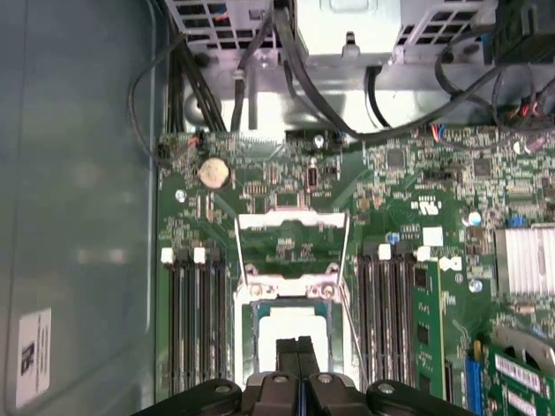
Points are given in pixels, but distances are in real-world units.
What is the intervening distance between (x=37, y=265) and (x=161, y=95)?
6.60 inches

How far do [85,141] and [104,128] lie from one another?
0.021m

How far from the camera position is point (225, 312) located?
229 millimetres

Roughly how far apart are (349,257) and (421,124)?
0.327 ft

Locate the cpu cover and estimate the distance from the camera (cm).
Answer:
(289, 220), 23.4 cm

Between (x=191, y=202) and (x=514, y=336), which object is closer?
(x=514, y=336)

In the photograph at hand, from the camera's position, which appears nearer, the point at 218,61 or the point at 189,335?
the point at 189,335

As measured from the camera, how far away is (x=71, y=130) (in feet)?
0.478

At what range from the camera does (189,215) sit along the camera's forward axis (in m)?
0.237

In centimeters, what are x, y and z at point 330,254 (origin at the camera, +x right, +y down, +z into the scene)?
(3.5, 3.1, 23.3)

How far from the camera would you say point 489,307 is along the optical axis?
0.745 ft

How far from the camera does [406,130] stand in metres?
0.232

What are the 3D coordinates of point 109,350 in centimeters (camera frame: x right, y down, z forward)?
(-8.5, 7.3, 17.6)

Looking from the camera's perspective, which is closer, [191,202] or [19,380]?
[19,380]

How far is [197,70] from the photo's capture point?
25.2 centimetres

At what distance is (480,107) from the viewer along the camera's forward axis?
25.2 cm

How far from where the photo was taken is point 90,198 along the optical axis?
0.524 feet

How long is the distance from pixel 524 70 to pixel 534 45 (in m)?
0.078
